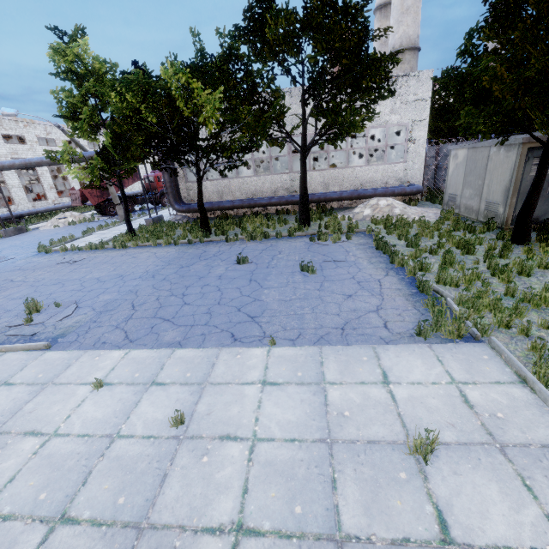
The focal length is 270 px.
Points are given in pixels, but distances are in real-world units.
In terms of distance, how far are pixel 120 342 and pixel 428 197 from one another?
2055cm

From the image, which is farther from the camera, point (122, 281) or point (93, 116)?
point (93, 116)

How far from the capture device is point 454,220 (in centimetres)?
1312

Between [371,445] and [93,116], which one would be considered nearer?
[371,445]

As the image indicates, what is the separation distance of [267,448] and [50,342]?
5928 mm

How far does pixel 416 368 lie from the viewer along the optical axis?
460cm

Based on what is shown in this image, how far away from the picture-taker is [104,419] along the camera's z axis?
4.19 metres

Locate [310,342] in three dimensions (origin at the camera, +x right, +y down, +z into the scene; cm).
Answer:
(73, 137, 552)

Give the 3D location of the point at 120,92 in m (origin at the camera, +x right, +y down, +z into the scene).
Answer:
(-6.35, -7.52, 11.32)

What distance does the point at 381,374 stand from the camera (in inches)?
179

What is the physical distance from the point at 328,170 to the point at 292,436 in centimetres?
1906

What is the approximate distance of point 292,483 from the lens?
3.12 metres

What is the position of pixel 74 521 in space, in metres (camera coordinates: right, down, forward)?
(-2.16, 2.67, 2.96)

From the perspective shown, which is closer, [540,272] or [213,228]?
[540,272]

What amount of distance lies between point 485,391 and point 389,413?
4.98 feet

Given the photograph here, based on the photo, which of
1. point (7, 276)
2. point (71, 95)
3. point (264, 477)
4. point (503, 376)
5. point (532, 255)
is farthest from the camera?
point (71, 95)

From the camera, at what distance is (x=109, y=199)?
27922 mm

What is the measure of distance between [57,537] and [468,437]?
4.77 metres

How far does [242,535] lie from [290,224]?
14.9m

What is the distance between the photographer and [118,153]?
14.5 metres

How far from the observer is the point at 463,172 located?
14.0 metres

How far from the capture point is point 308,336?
571 centimetres

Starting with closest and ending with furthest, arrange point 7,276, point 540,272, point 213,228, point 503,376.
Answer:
point 503,376 → point 540,272 → point 7,276 → point 213,228
